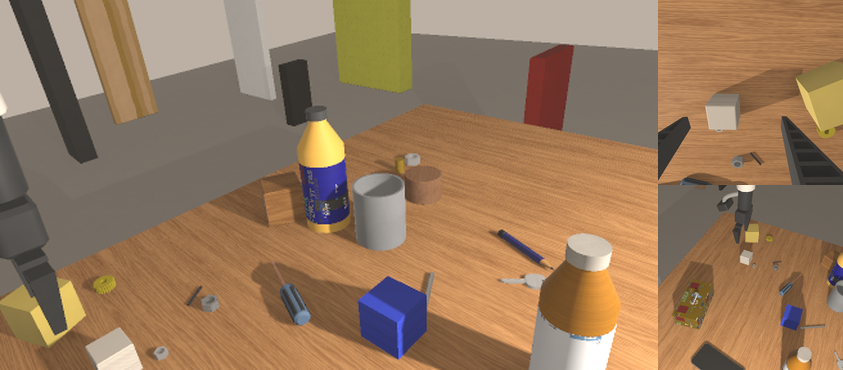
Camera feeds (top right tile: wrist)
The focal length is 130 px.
Range to the block at column 723, row 111? Answer: Roughly 0.169 m.
Range to the nut at column 737, row 163? Answer: Roughly 0.253 m.
Range to the spot at column 738, row 100? Answer: Roughly 0.193 m.
Range to the gear at column 826, row 132? Answer: Roughly 0.209 m.
Range to the spot at column 737, row 184? Answer: Roughly 0.285 m.
Range to the spot at column 720, row 33? Answer: Roughly 0.167 m.
Which is closer to where the photo was taken from, the spot at column 840, row 19 or the spot at column 796, row 125? Answer: The spot at column 840, row 19.
